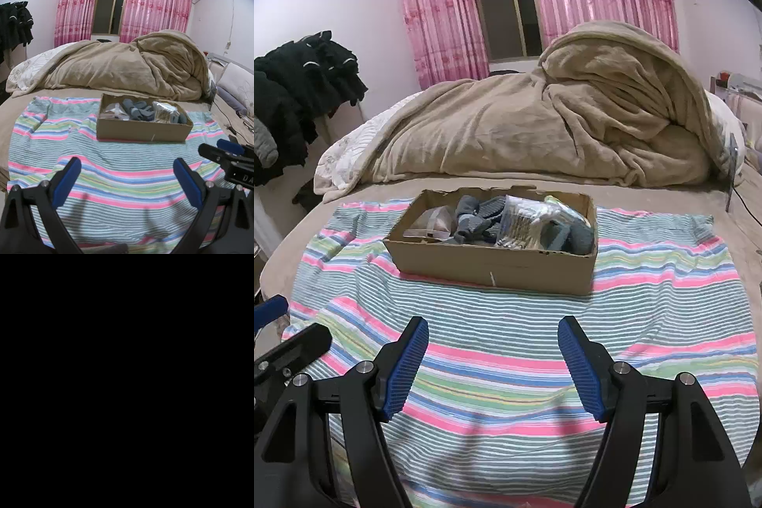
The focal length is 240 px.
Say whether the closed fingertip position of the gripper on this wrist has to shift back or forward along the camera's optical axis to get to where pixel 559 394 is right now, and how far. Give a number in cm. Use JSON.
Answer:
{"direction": "forward", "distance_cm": 6.2}

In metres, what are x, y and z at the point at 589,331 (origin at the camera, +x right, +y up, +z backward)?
(0.086, -0.081, -0.234)

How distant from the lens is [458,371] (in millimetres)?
231

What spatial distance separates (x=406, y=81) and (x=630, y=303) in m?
3.15

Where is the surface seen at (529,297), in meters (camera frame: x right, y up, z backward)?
(0.025, -0.049, -0.271)

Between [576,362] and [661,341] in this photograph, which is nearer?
[576,362]

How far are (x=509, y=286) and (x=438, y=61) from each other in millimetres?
3034

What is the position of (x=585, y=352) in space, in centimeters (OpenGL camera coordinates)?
(3.2, -3.9, -8.8)

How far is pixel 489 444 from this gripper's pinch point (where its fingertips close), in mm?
127

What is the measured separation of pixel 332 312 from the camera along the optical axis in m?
0.24

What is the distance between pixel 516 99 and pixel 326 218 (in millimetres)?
622

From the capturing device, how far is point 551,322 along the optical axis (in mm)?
249

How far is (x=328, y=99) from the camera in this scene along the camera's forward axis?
1025 millimetres

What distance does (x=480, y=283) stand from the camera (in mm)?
289

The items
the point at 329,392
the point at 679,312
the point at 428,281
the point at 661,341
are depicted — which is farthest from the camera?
the point at 428,281

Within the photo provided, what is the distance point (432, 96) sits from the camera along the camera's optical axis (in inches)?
24.99

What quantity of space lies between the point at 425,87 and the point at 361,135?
248.3cm

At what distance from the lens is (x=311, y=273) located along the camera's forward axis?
0.33 m

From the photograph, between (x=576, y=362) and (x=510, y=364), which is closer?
(x=576, y=362)

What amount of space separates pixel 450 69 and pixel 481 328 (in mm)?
3024

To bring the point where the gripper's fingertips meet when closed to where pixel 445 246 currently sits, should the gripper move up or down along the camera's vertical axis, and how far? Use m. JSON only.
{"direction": "up", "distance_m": 0.046}

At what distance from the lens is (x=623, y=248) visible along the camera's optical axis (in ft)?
1.04

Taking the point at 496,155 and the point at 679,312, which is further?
the point at 496,155

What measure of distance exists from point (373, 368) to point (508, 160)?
20.66 inches

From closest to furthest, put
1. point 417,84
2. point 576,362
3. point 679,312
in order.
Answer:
1. point 576,362
2. point 679,312
3. point 417,84

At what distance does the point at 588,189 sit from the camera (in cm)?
49.0

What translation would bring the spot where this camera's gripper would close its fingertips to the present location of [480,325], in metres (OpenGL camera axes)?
(-0.022, -0.041, -0.126)
